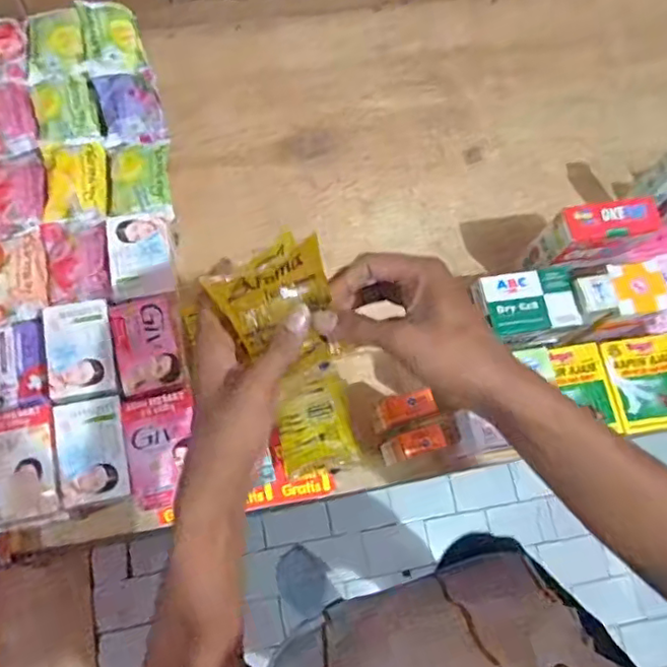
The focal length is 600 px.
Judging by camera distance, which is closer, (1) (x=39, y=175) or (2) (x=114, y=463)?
(2) (x=114, y=463)

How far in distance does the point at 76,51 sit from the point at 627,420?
28.47 inches

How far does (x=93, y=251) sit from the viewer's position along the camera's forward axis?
24.17 inches

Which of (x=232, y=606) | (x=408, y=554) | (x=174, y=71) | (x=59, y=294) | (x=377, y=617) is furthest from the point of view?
(x=408, y=554)

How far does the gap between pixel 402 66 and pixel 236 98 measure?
8.54 inches

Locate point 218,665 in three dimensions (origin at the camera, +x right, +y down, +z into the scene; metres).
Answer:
(-0.070, 0.201, 0.361)

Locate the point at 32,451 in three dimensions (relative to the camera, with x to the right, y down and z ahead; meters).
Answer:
(-0.270, 0.106, 0.529)

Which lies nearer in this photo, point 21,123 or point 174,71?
point 21,123

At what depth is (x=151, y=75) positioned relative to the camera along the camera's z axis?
2.333 feet

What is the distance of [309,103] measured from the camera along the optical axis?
0.764 m

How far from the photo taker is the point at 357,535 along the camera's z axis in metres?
1.355

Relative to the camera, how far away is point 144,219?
615 millimetres

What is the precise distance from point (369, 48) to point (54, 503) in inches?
25.80

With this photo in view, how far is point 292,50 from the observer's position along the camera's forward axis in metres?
0.788

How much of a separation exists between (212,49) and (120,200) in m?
0.264

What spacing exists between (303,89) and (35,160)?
1.100 feet

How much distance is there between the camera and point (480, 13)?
83.0 cm

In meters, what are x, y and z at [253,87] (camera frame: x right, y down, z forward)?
(-0.104, -0.311, 0.764)

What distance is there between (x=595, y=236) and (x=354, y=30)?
44.1cm

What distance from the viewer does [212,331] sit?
393mm

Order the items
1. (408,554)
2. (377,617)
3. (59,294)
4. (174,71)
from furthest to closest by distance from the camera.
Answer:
(408,554) → (174,71) → (59,294) → (377,617)

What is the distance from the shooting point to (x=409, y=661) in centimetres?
42.1

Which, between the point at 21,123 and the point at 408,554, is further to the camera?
the point at 408,554
